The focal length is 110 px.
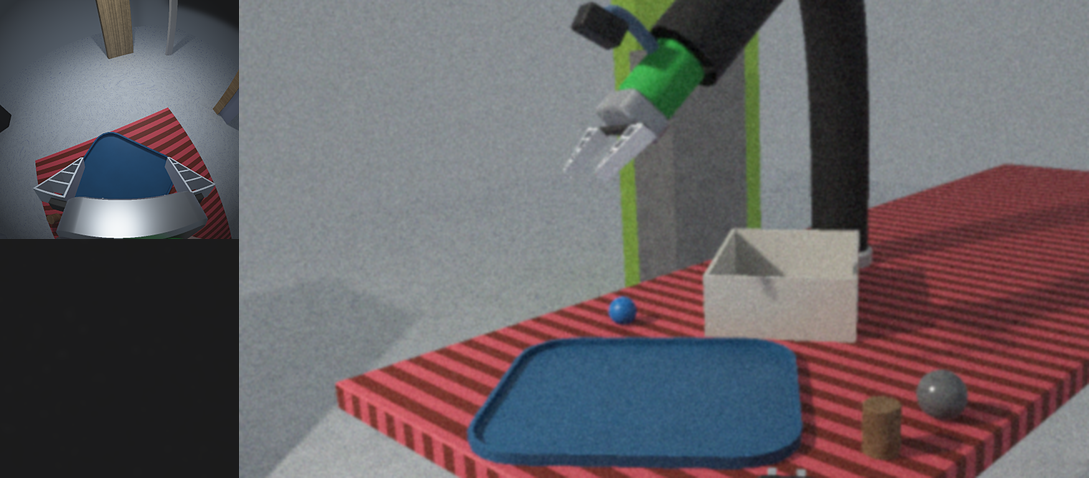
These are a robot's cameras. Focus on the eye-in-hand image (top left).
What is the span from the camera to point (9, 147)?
121.2 cm

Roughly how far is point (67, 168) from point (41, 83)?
2.60 m

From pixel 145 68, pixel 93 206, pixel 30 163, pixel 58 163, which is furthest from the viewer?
pixel 145 68

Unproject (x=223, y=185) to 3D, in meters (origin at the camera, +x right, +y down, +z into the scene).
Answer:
(1.144, 0.713, 0.702)

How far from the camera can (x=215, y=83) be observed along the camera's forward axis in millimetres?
1462

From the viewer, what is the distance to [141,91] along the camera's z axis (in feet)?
4.83

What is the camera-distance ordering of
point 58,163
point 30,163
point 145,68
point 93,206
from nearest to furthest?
point 93,206, point 58,163, point 30,163, point 145,68

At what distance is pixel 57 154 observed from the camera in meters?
0.34

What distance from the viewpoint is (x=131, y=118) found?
1.27 meters

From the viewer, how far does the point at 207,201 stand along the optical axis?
20.1 cm

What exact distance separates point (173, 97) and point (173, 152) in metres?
1.25

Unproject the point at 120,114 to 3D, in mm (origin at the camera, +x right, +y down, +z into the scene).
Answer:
(11, -54, 1308)

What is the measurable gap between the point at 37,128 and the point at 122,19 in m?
2.27

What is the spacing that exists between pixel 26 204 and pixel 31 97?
1892mm

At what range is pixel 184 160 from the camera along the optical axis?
286 mm

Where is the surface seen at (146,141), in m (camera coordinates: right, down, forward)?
(0.083, 0.066, 0.336)

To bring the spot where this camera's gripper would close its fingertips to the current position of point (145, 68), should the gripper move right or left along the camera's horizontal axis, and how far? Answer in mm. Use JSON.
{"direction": "right", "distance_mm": 433}

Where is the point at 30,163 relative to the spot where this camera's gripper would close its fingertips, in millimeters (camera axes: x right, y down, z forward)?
(-1161, 533, 951)

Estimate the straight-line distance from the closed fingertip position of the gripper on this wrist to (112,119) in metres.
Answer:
1.18

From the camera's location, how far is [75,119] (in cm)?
134.6

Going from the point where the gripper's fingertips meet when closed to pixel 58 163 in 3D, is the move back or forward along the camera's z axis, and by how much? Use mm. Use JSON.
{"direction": "forward", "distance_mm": 211}

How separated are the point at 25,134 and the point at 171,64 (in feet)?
9.12

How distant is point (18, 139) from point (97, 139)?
182.1cm

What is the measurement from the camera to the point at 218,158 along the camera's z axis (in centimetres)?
87.0

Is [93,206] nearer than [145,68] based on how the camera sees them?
Yes
